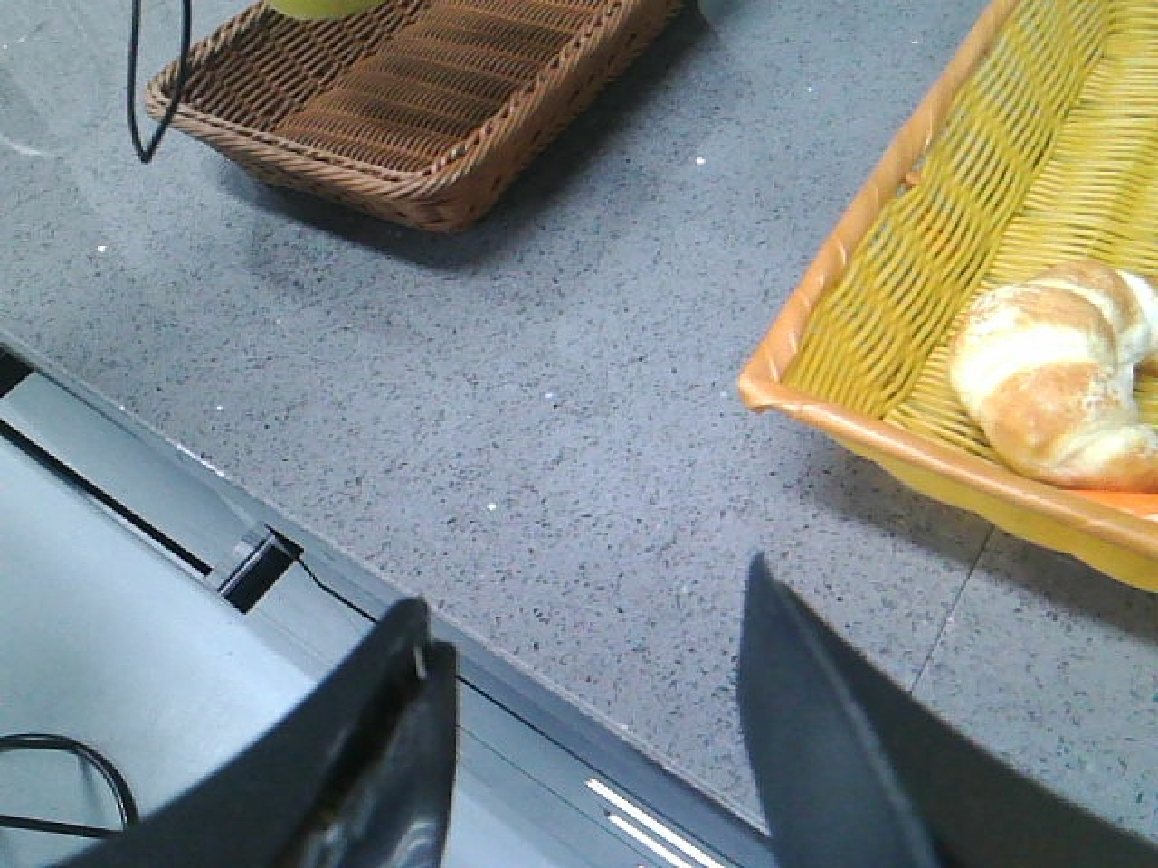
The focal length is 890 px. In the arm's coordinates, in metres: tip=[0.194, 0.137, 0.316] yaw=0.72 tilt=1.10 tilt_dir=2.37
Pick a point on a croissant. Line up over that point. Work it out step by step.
Croissant: at (1046, 351)
Spot straight below the gripper: below the picture
Offset right in the picture ≈ 0.137 m
Offset up in the picture ≈ 0.165 m
Picture right, in the arm's axes = (cos(yaw), sin(yaw)) = (cos(0.72), sin(0.72)) = (0.752, 0.659)
Picture up, in the arm's axes = (-sin(yaw), cos(yaw)) = (-0.659, 0.752)
Move = offset right * picture right + offset up * picture up = 0.137 * (0.752, 0.659) + 0.165 * (-0.659, 0.752) = (-0.006, 0.214) m
Target = tip + move = (0.194, 0.137) + (-0.006, 0.214) = (0.188, 0.351) m
Length of the move = sqrt((-0.006)^2 + 0.214^2) = 0.214 m
Already lined up (within 0.02 m)? 0.214 >= 0.02, so no
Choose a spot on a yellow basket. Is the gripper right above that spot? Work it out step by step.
Yellow basket: at (1023, 167)
Spot straight below the gripper: below the picture
Offset right in the picture ≈ 0.183 m
Offset up in the picture ≈ 0.313 m
Picture right, in the arm's axes = (cos(yaw), sin(yaw)) = (cos(0.72), sin(0.72)) = (0.752, 0.659)
Picture up, in the arm's axes = (-sin(yaw), cos(yaw)) = (-0.659, 0.752)
Move = offset right * picture right + offset up * picture up = 0.183 * (0.752, 0.659) + 0.313 * (-0.659, 0.752) = (-0.069, 0.356) m
Target = tip + move = (0.194, 0.137) + (-0.069, 0.356) = (0.125, 0.493) m
Length of the move = sqrt((-0.069)^2 + 0.356^2) = 0.363 m
Lined up (within 0.02 m)? 0.363 >= 0.02, so no
